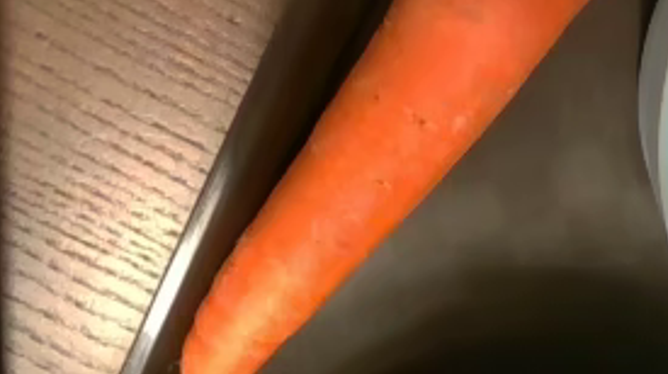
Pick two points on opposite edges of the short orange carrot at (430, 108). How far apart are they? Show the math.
Real span ≈ 2.5 cm
Opposite edges: (360, 58), (475, 140)
Apparent span = √((475 − 360)² + (140 − 58)²) = 141 px
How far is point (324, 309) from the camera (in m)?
0.179
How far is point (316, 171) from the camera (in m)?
0.147
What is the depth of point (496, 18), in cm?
13.1
